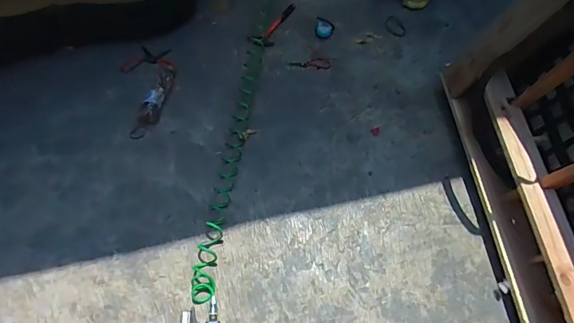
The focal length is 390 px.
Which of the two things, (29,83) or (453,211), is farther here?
(29,83)

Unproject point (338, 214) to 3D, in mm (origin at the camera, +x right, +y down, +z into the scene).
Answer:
(160, 167, 1231)

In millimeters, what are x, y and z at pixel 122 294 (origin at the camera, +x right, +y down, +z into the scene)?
(-461, 373, 1107)

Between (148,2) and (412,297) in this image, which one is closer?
(412,297)

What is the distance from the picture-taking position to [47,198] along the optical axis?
1209 mm

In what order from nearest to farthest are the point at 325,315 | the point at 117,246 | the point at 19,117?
1. the point at 325,315
2. the point at 117,246
3. the point at 19,117

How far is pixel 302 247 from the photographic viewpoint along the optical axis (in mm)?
1186

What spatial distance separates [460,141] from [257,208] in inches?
27.84

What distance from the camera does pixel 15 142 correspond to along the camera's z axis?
54.42 inches

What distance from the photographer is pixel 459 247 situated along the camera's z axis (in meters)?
1.214

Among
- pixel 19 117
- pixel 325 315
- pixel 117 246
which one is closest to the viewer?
pixel 325 315

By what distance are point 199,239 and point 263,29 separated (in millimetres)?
794

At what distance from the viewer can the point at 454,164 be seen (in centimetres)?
130.2

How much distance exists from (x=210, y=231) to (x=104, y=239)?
0.332 m

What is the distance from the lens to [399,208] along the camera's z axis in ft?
4.094

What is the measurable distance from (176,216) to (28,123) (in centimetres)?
71.3

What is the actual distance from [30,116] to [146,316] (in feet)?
2.886

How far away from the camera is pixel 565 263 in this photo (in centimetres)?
99.8

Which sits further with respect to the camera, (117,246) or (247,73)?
(247,73)

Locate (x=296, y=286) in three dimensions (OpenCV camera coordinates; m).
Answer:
(0.027, 0.358, 1.130)

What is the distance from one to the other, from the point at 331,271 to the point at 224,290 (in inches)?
12.32

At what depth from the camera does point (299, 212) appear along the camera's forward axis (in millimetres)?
1233

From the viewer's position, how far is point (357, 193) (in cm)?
126.6
